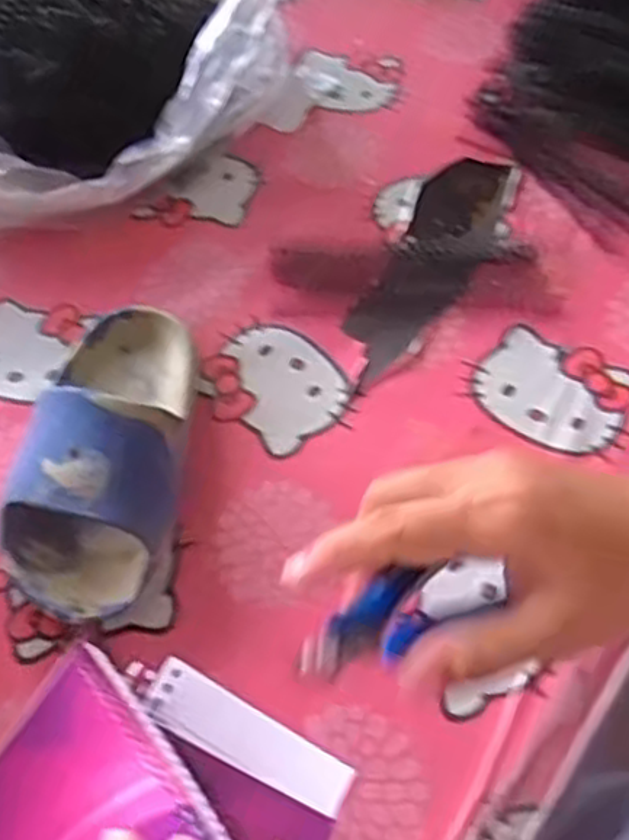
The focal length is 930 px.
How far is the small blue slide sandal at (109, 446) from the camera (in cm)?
47.3
